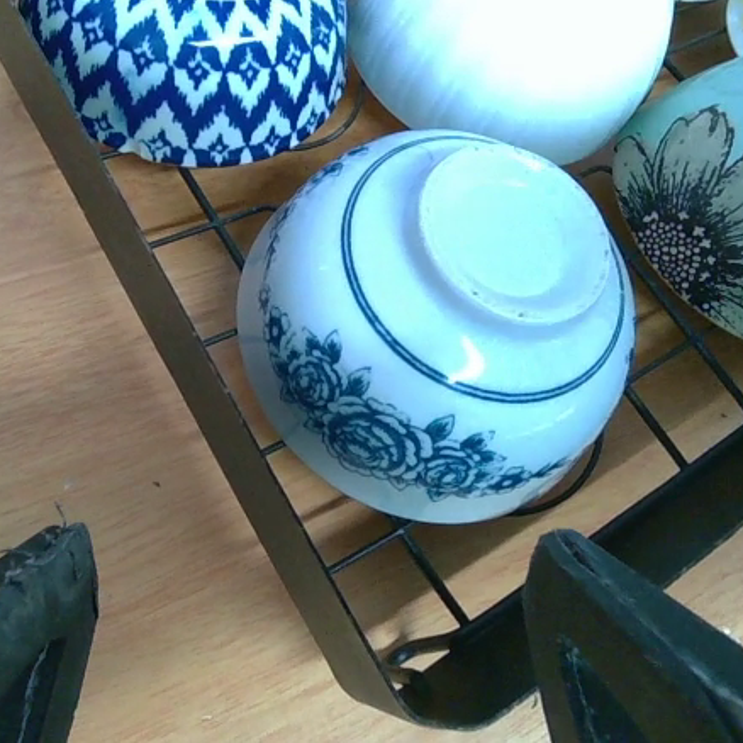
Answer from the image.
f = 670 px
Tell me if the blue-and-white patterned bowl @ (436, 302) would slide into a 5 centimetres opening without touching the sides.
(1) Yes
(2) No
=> (2) No
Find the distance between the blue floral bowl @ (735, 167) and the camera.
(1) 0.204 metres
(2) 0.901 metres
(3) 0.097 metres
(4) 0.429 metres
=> (1) 0.204 metres
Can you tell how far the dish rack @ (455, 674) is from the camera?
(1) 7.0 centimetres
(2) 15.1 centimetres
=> (2) 15.1 centimetres
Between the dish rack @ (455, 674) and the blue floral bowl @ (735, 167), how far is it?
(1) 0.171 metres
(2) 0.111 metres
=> (1) 0.171 metres
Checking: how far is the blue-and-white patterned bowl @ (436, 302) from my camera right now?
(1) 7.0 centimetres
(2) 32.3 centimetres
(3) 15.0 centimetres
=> (3) 15.0 centimetres
